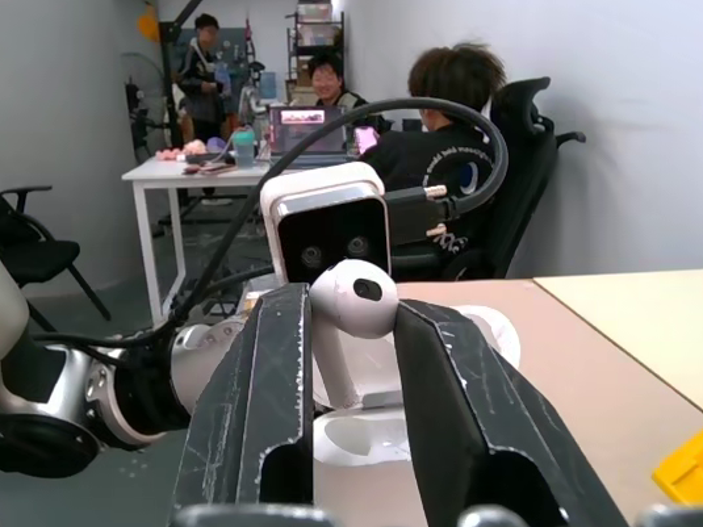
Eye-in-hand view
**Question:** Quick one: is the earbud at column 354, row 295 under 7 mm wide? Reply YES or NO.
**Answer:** NO

